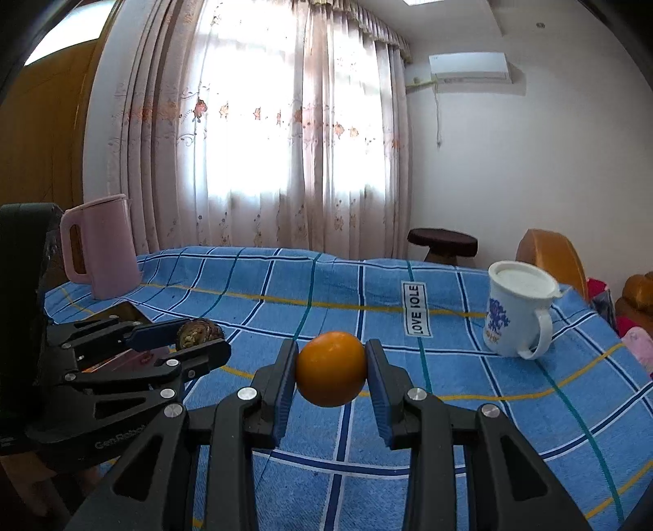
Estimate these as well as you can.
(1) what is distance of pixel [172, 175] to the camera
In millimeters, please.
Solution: 893 mm
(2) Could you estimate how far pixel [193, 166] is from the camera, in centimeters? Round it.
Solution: 96 cm
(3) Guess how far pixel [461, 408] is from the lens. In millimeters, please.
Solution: 71 mm
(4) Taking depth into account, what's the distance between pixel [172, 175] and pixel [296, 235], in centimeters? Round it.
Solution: 80 cm
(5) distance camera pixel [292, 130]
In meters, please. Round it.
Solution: 1.25 m
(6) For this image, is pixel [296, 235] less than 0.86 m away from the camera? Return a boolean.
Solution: False
